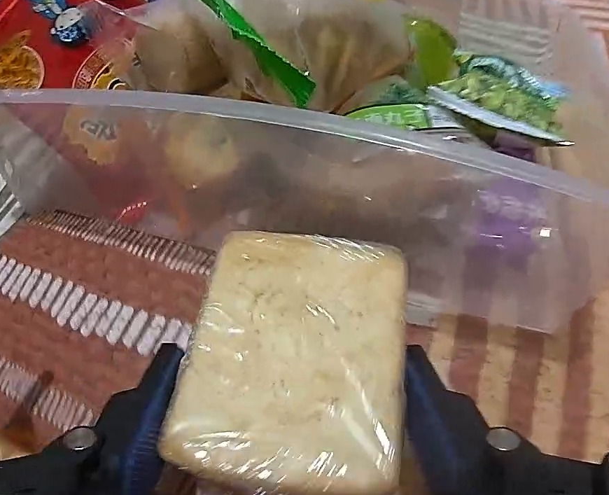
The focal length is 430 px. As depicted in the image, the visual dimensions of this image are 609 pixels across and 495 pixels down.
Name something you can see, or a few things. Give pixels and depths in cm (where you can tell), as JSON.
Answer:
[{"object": "green pea packet", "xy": [503, 101], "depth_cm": 14.8}, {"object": "plastic-wrapped pale block snack", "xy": [293, 353], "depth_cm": 10.4}, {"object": "green seal strip", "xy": [247, 34], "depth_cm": 10.8}, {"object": "clear plastic bin", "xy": [370, 220]}]

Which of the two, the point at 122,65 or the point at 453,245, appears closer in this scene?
the point at 453,245

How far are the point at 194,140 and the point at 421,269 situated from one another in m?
0.080

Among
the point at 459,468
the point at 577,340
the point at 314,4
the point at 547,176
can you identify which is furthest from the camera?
the point at 577,340

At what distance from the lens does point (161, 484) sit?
0.368 ft

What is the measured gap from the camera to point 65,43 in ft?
0.468

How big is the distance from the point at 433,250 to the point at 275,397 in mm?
63

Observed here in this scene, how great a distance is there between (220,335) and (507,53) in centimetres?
21.2

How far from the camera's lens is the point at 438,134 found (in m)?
0.121

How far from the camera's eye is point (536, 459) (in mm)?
68

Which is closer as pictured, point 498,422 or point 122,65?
point 498,422

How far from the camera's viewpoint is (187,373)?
10.0cm

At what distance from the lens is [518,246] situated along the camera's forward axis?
11.2 centimetres

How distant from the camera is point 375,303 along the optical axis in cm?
11.4

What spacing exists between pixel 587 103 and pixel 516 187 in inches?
3.83

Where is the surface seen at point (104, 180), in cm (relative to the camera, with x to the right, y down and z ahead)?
(-7.4, -2.5, 14.7)

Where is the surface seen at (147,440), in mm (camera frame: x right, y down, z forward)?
(-32, 40, 80)

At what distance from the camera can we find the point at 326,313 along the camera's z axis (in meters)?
0.111
